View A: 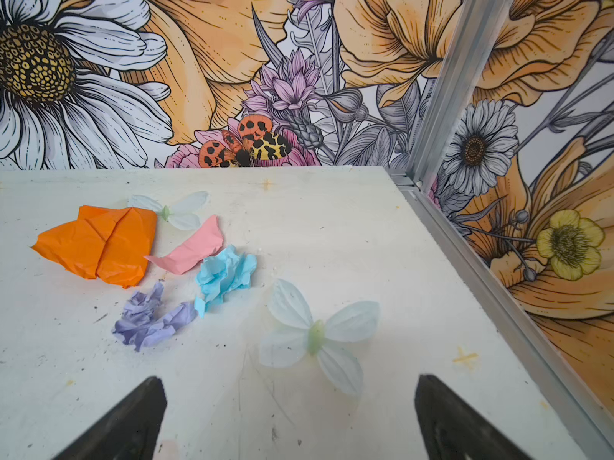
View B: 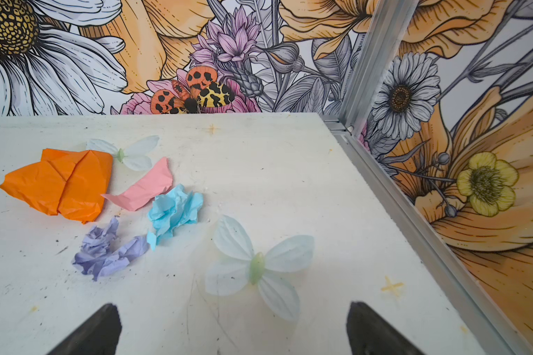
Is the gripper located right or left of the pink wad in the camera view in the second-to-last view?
Right.
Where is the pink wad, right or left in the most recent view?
Left.
